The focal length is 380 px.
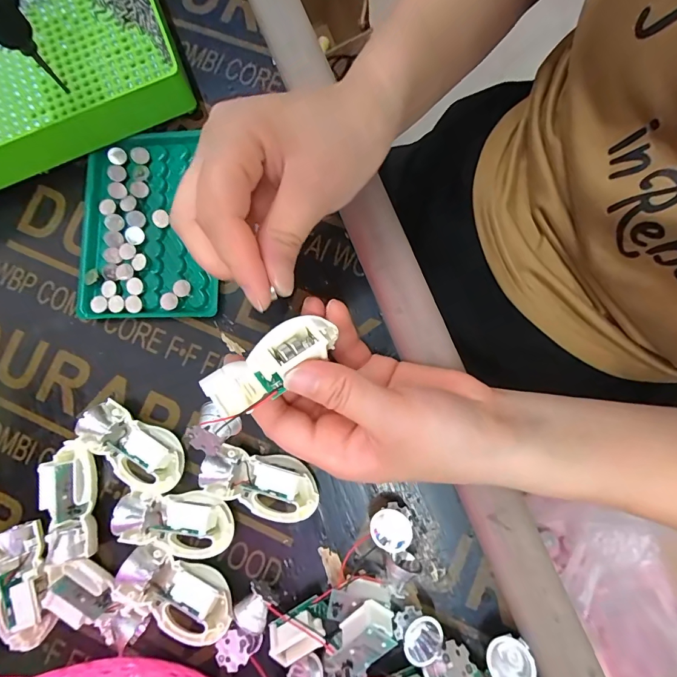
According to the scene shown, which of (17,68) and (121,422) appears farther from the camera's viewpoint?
(17,68)

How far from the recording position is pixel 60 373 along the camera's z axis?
254mm

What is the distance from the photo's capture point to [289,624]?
21.1 cm

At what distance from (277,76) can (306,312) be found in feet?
0.63

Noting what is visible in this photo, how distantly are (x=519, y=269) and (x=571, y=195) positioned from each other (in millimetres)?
58

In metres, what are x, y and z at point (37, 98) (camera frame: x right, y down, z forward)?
(-0.210, -0.167, 0.266)

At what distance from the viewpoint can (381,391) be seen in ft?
0.55

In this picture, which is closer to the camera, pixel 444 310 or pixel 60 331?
pixel 60 331

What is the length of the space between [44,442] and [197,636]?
15.5cm

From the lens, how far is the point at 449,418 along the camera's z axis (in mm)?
164

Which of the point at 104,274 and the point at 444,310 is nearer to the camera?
the point at 104,274

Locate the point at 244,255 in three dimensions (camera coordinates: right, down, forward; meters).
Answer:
(-0.039, -0.034, 0.157)

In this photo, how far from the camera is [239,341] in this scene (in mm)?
249

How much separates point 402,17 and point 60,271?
266mm

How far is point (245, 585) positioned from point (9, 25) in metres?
0.34

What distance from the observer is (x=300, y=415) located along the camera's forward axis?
18.8 cm

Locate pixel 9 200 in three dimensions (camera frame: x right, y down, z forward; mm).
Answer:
(-229, -96, 266)

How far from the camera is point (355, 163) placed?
16.7cm

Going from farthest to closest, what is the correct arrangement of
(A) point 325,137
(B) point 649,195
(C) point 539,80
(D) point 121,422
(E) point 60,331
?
(C) point 539,80 > (E) point 60,331 > (D) point 121,422 > (B) point 649,195 > (A) point 325,137

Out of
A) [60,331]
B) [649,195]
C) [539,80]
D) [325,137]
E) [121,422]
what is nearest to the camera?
[325,137]

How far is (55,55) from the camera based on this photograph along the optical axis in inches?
10.58

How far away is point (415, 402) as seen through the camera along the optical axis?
0.17 meters

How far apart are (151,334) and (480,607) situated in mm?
262
